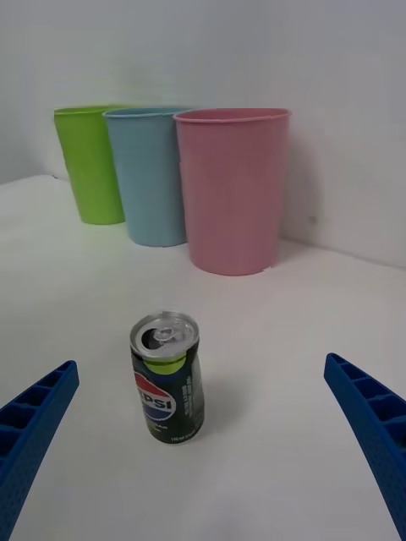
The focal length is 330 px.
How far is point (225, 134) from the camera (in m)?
0.404
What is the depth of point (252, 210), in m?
0.460
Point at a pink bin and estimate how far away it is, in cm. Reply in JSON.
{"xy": [232, 187], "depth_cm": 44.1}
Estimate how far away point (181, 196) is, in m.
0.570
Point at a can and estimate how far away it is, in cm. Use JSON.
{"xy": [167, 375], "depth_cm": 23.5}
